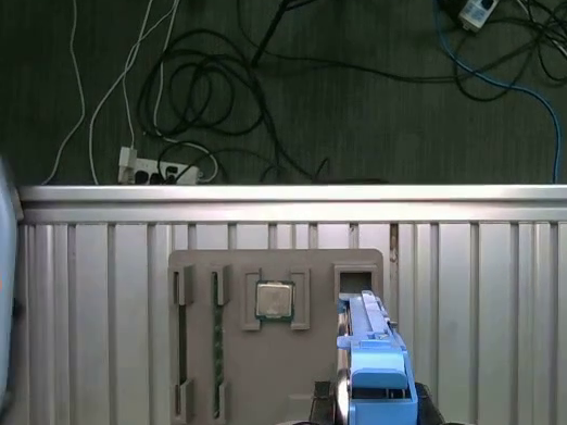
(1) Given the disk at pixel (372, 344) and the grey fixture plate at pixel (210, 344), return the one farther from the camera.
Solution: The grey fixture plate.
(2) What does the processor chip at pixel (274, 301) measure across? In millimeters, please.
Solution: Roughly 35 mm.
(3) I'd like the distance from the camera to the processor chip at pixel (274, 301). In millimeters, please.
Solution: Roughly 403 mm.
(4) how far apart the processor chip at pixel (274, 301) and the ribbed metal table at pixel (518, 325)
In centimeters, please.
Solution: Roughly 24.2 cm.
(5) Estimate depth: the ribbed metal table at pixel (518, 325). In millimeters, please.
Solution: Roughly 427 mm.
